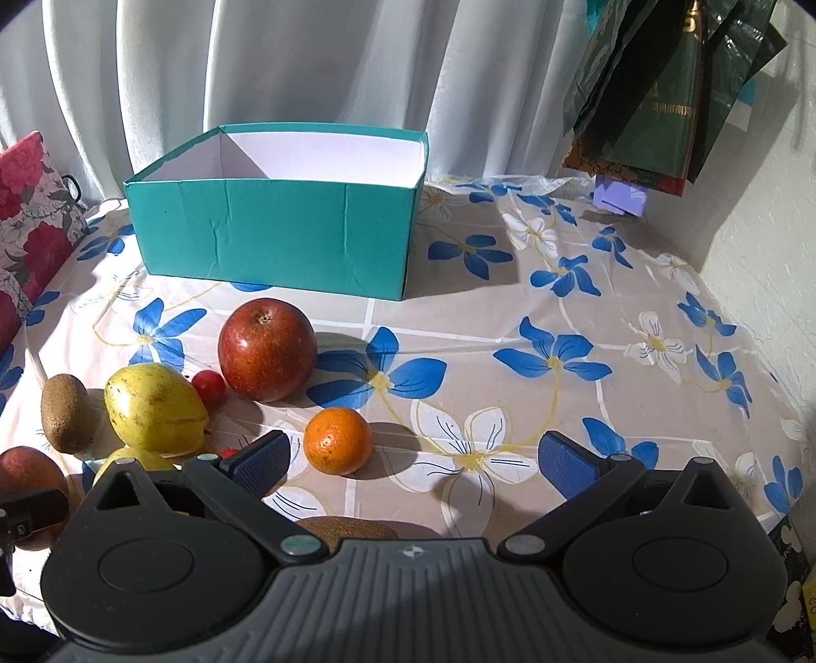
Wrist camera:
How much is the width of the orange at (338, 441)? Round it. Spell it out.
four centimetres
